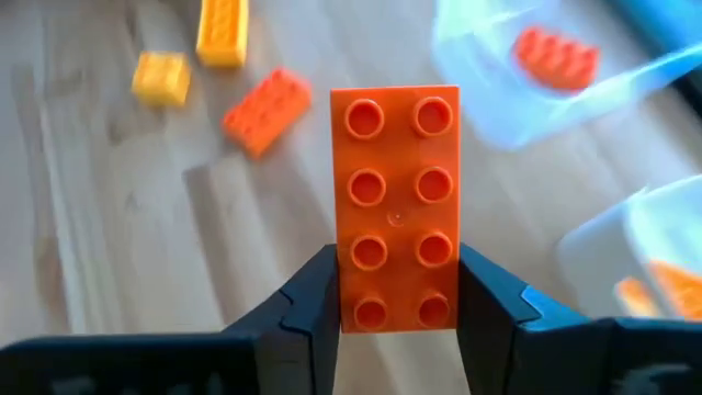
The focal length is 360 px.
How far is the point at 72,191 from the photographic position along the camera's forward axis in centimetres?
25.6

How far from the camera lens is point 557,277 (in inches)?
10.09

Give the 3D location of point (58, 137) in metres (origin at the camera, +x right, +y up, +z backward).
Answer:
(-0.230, 0.046, -0.270)

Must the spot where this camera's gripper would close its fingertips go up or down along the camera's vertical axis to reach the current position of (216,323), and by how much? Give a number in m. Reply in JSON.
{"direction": "down", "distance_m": 0.063}

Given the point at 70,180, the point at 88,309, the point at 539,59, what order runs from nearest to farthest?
the point at 88,309
the point at 70,180
the point at 539,59

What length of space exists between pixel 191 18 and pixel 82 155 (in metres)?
0.149

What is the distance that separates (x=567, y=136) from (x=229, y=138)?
0.278m

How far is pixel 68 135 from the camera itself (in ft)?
0.888

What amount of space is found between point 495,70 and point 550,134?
71mm

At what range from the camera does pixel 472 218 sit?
267mm

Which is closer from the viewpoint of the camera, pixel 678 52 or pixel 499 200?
pixel 499 200

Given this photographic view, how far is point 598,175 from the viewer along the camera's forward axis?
28.8 cm

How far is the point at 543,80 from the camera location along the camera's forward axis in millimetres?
312

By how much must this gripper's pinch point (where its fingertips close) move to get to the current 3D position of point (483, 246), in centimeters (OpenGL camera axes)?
(8.1, -1.7, -15.1)

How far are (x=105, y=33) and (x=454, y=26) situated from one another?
312 millimetres

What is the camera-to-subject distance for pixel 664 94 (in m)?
0.322

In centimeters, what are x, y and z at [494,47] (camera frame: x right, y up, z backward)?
(12.6, 13.9, -32.8)

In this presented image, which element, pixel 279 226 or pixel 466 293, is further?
pixel 279 226

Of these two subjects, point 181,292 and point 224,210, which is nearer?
point 181,292

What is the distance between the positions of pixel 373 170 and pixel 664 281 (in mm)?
278

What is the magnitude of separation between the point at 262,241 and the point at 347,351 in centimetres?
9.4

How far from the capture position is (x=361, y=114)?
0.084 m

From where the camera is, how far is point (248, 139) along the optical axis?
26.0 centimetres

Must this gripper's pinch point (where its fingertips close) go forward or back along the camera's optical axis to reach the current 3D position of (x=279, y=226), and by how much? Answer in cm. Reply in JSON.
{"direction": "forward", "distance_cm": 14.6}

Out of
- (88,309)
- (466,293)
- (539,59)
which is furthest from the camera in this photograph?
(539,59)

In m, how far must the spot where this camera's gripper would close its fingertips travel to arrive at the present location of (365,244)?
0.025

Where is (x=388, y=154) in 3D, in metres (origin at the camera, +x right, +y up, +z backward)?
(0.007, 0.010, -0.085)
